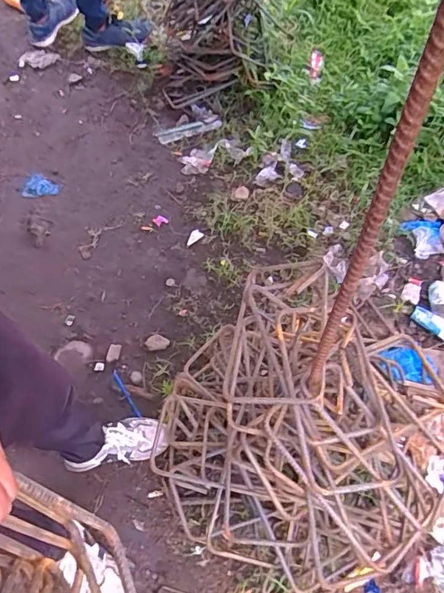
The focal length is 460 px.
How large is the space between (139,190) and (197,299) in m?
0.55

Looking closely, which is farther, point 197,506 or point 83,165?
point 83,165

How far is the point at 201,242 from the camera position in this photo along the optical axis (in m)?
1.56

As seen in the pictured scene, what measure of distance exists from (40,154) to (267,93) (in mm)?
943

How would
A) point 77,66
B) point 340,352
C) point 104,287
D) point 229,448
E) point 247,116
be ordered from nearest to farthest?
1. point 340,352
2. point 229,448
3. point 104,287
4. point 247,116
5. point 77,66

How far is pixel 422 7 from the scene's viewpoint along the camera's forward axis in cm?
213.4

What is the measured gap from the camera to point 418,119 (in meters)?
0.33

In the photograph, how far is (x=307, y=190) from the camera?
1.65m

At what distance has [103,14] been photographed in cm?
202.8

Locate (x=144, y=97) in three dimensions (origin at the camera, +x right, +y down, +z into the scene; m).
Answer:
(-0.333, -0.859, 1.985)

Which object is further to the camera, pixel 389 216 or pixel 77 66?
pixel 77 66

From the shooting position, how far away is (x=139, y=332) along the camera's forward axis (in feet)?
4.52

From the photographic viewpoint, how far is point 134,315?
1.41 metres

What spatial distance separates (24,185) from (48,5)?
3.700 ft

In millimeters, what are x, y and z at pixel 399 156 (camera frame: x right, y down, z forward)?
(140, -110, 356)

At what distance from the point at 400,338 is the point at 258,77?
1.30 meters

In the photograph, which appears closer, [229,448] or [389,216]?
[229,448]

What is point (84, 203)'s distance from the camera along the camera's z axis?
1690 millimetres

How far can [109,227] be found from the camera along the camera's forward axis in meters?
1.59

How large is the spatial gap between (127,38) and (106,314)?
4.735 ft

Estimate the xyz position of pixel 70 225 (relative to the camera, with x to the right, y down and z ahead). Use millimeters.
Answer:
(-533, -250, 1624)

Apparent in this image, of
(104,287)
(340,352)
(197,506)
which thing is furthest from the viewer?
(104,287)

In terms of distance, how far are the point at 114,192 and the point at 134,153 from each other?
0.23 meters
